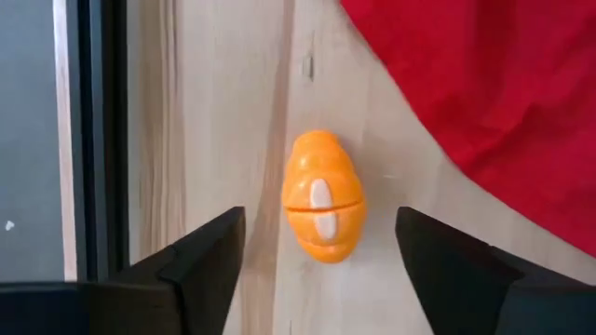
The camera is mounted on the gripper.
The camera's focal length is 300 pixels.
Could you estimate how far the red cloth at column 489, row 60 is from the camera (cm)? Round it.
15 centimeters

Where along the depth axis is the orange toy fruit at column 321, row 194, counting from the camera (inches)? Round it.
6 inches

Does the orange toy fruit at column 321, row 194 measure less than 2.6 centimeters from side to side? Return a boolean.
false

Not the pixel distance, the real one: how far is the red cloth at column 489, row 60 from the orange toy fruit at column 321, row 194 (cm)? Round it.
11 centimeters

